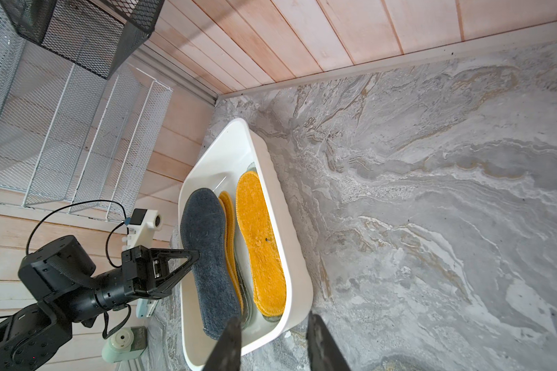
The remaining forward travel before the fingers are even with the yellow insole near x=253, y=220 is 26.4 centimeters.
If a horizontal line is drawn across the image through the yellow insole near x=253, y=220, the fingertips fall below it.
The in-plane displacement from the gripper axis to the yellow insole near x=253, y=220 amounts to 4.0 centimeters to the left and 11.8 centimeters down.
